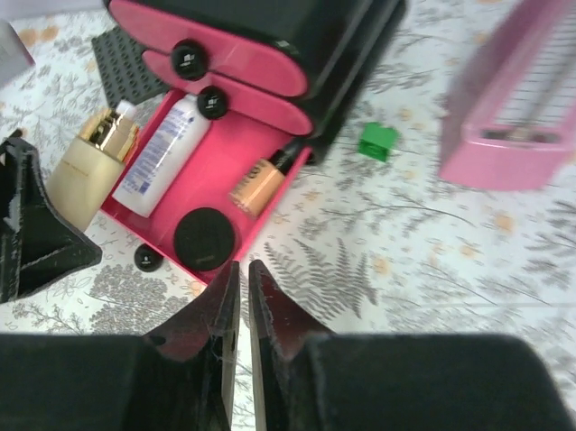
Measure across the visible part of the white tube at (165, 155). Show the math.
True size ≈ 4.2 cm
Endpoints: (147, 143), (182, 166)
Apparent size = √((182 − 147)² + (166 − 143)²) = 42 px
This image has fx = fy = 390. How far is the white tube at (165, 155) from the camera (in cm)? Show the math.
Distance from the camera = focal length × true size ÷ apparent size = 390 × 4.2 ÷ 42 = 39.0 cm
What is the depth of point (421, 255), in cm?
36.2
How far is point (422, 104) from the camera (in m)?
0.404
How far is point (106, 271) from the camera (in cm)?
43.2
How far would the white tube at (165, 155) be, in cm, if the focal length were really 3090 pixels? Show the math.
Distance from the camera = focal length × true size ÷ apparent size = 3090 × 4.2 ÷ 42 = 309.0 cm
